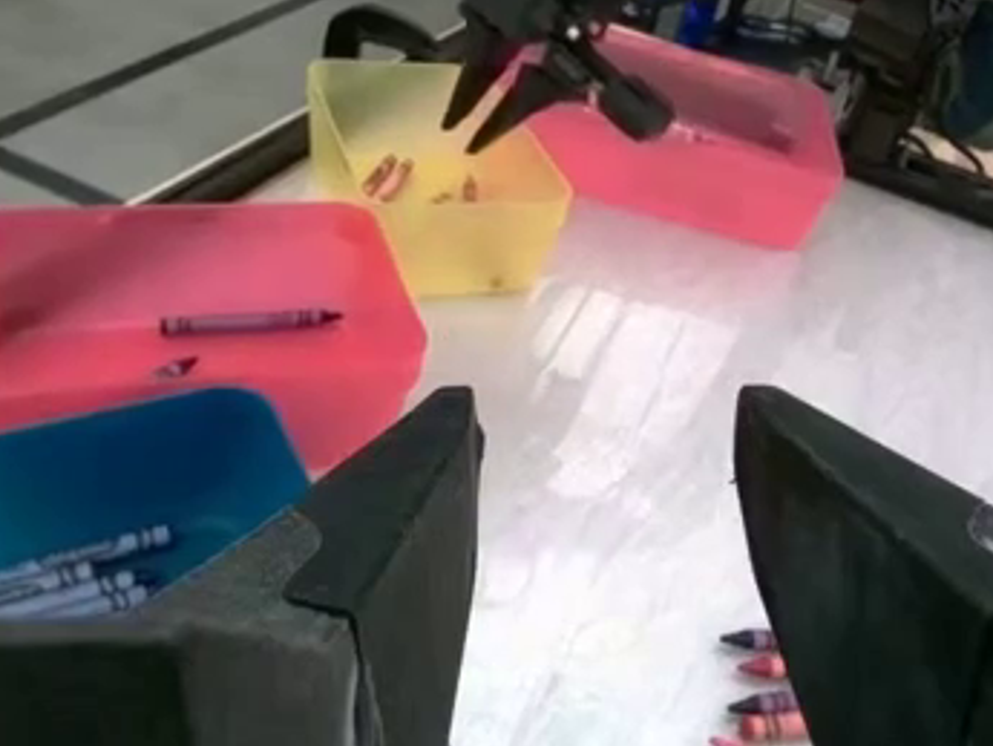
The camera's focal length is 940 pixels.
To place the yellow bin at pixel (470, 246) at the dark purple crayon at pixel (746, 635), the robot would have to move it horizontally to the right in the image.
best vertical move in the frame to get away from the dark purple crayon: up
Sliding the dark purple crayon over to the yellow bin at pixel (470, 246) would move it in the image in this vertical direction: up.
